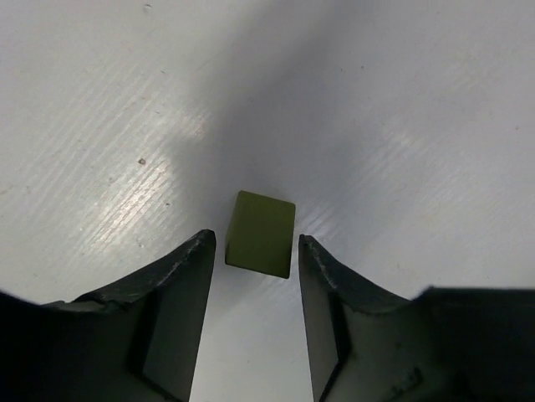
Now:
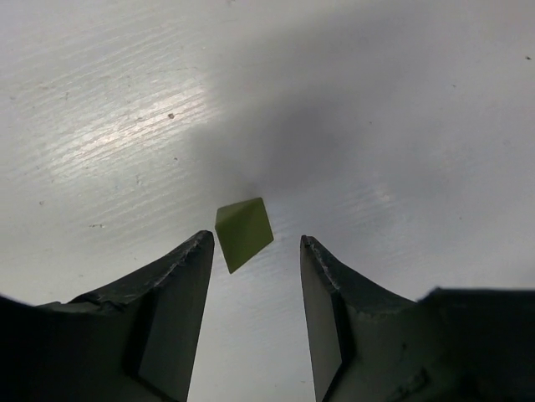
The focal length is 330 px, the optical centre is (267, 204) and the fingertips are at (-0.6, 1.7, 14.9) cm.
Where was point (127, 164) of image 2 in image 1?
[121, 232]
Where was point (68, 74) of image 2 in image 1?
[20, 166]
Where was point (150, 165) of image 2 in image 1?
[145, 222]
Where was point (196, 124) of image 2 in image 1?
[174, 157]
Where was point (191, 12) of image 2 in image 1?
[112, 41]
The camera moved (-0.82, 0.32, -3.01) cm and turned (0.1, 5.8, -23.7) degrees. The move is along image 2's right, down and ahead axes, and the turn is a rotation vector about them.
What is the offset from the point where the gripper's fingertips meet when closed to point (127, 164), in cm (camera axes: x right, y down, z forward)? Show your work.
Match in image 1: (121, 232)
Lens distortion: small
With the camera's turn undone = (121, 232) rotated by (-0.1, -5.8, 23.7) degrees = (81, 163)
Disparity in x = 81 − 127 = -46 px
Pixels from centre = 81 − 267 = -186 px
Depth = (focal length × move right − pixels from centre × move ahead) ÷ disparity = (330 × (-0.82) − (-186) × (-3.01)) ÷ (-46) = (-270.6 − 559.86) ÷ (-46) = -830.46 ÷ (-46) = 18.1 cm
Right of the camera = (x − centre x) × depth ÷ focal length = (127 − 267) × 18.1 ÷ 330 = -7.7 cm
Down from the camera = (y − centre y) × depth ÷ focal length = (164 − 204) × 18.1 ÷ 330 = -2.2 cm
Offset = (right, down, depth) − fingertips = (-7.7, -2.2, 18.1) − (-0.6, 1.7, 14.9) = (-7.1, -3.9, 3.2) cm
Would closing now pinch that exact spot? no
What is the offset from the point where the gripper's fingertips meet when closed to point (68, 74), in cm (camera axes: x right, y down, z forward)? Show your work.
Match in image 1: (20, 166)
Lens distortion: small
With the camera's turn undone = (20, 166) rotated by (-0.1, -5.8, 23.7) degrees = (5, 52)
Disparity in x = 5 − 68 = -63 px
Pixels from centre = 5 − 267 = -262 px
Depth = (focal length × move right − pixels from centre × move ahead) ÷ disparity = (330 × (-0.82) − (-262) × (-3.01)) ÷ (-63) = (-270.6 − 788.62) ÷ (-63) = -1059.22 ÷ (-63) = 16.8 cm
Right of the camera ≈ -10.3 cm
Down from the camera ≈ -6.7 cm
Offset = (right, down, depth) − fingertips = (-10.3, -6.7, 16.8) − (-0.6, 1.7, 14.9) = (-9.7, -8.4, 1.9) cm
Would closing now pinch that exact spot? no
